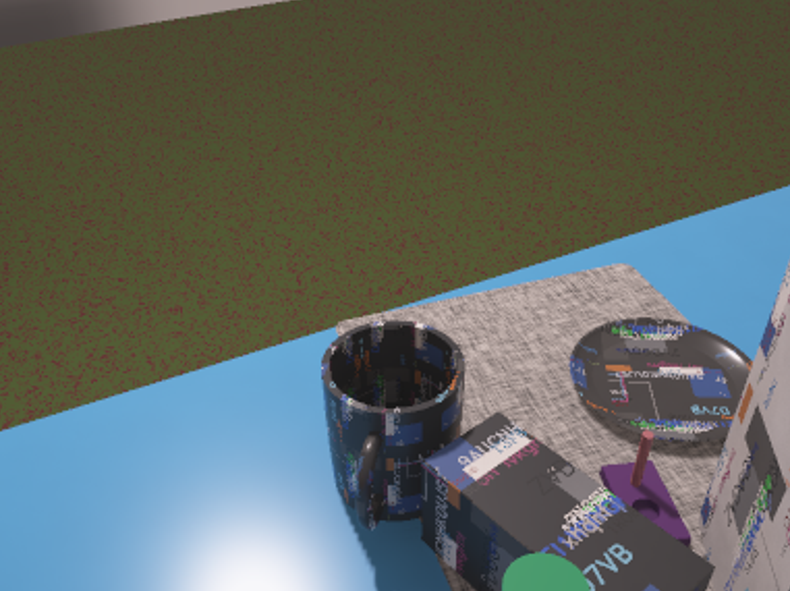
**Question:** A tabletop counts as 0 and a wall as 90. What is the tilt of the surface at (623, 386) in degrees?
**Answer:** Roughly 0°

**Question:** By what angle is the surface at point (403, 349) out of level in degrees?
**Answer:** Roughly 90°

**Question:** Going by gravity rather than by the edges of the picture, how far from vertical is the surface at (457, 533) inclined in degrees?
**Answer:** Roughly 0°

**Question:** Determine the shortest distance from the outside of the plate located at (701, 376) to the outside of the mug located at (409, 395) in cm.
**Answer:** Roughly 11.4 cm

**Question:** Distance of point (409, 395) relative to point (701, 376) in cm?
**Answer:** Roughly 24.5 cm

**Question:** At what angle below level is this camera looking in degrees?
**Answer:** Roughly 35°

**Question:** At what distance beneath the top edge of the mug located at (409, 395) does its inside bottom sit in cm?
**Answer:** Roughly 9.4 cm

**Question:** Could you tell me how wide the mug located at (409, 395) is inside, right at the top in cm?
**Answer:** Roughly 8.2 cm

